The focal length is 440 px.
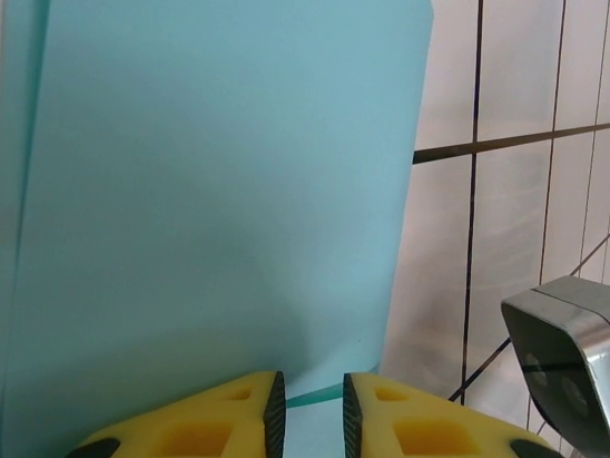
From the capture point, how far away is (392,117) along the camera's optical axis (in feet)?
0.395

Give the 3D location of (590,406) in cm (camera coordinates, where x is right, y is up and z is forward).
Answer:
(6.9, -4.3, 10.5)

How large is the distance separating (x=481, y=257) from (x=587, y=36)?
17.2cm

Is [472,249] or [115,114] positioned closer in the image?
[115,114]

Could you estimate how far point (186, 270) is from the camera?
0.262ft

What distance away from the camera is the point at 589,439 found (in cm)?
11.3

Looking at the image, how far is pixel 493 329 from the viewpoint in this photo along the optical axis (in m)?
0.203

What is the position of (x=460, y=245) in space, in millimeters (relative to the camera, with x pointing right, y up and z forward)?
(58, -6, 164)

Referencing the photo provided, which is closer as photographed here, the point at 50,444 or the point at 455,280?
the point at 50,444

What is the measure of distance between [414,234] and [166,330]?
0.281 feet

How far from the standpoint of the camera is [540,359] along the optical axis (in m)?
0.124

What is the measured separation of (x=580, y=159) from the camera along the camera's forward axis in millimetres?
283

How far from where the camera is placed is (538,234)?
0.235 m

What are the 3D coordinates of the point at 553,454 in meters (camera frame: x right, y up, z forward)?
(0.034, -0.031, 0.060)

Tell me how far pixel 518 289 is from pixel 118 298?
207 mm

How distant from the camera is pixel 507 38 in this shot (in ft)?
0.560

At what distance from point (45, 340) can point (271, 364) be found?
0.155ft

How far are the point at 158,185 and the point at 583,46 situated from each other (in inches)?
10.95

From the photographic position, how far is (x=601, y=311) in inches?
4.12

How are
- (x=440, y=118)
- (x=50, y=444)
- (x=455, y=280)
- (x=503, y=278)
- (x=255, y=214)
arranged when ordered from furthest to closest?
(x=503, y=278) > (x=455, y=280) > (x=440, y=118) > (x=255, y=214) > (x=50, y=444)

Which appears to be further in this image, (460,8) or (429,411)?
(460,8)

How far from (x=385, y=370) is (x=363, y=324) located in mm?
23

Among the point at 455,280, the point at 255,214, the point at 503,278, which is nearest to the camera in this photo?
the point at 255,214
